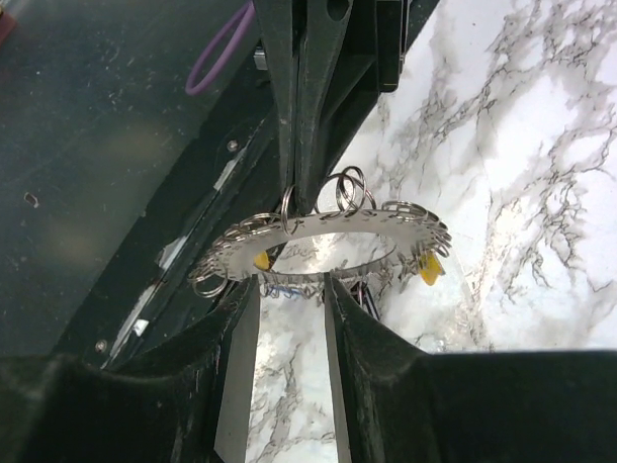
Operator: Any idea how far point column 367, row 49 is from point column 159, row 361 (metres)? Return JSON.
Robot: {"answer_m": 0.160}
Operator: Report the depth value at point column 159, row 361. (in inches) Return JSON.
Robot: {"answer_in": 3.0}
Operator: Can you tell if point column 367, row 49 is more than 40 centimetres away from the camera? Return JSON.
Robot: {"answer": false}
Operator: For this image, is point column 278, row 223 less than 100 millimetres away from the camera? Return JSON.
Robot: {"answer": false}
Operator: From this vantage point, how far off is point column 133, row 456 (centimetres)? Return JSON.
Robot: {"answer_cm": 5.0}
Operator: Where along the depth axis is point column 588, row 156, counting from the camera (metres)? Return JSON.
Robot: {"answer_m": 0.356}
